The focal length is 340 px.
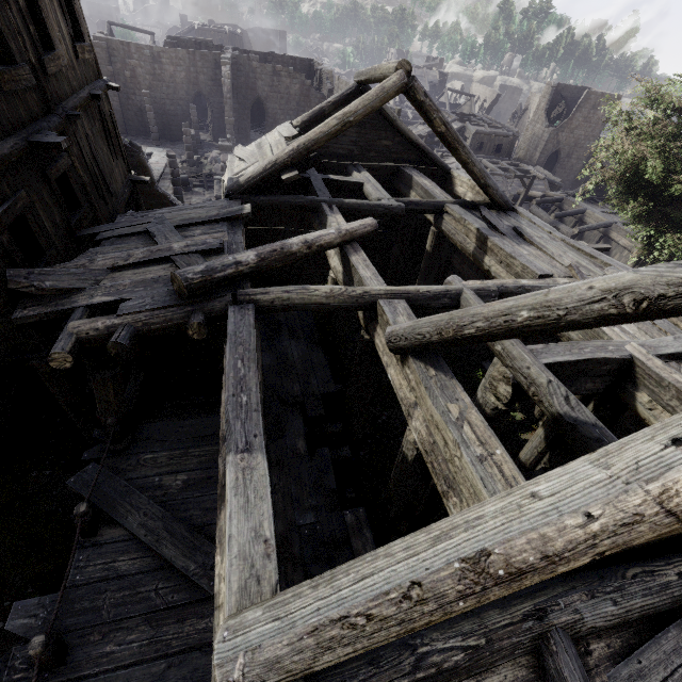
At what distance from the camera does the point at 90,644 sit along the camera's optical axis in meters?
4.46

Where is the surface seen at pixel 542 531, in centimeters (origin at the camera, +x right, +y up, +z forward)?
(104, -98, 176)

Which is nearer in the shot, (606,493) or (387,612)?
(606,493)

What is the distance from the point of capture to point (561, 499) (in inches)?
70.5

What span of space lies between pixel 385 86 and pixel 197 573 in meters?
10.5

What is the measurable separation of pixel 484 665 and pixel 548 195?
103ft

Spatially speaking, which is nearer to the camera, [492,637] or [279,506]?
[492,637]

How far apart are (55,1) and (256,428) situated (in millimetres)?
11672

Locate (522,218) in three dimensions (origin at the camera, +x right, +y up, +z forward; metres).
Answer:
(5.67, 3.80, 10.63)

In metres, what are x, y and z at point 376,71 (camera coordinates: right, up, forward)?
(1.01, 7.61, 9.65)

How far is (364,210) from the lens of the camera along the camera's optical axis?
975cm

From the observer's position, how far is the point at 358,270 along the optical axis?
21.9ft

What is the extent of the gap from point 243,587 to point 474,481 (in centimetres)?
239

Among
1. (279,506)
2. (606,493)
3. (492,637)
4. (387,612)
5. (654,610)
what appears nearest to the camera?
(606,493)

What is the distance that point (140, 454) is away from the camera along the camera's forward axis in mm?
6488

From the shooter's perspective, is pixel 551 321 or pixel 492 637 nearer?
pixel 492 637

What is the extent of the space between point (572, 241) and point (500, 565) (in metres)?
10.2

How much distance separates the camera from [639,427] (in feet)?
26.6

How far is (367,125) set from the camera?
42.1 feet

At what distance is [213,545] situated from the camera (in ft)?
17.5

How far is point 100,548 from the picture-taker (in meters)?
5.27

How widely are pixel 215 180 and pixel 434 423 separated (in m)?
19.5

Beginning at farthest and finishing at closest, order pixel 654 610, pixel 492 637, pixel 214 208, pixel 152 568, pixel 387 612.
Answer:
pixel 214 208, pixel 152 568, pixel 654 610, pixel 492 637, pixel 387 612
